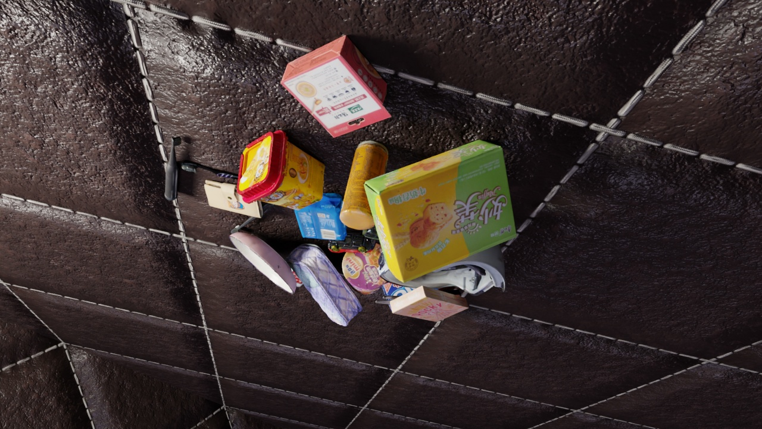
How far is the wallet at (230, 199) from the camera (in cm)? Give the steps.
Edges: (204, 190), (262, 205)
Actual size ~ 12.2 cm
Size in the image = sqrt((262 - 204)**2 + (205 - 190)**2) = 60 px
Focal length ~ 550 px
Distance = focal length * actual size / size in the image = 550 * 12.2 / 60 = 111.8 cm
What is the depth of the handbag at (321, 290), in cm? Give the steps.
Edges: (297, 247), (351, 319)
Actual size ~ 20.7 cm
Size in the image = sqrt((351 - 297)**2 + (319 - 247)**2) = 90 px
Distance = focal length * actual size / size in the image = 550 * 20.7 / 90 = 126.5 cm
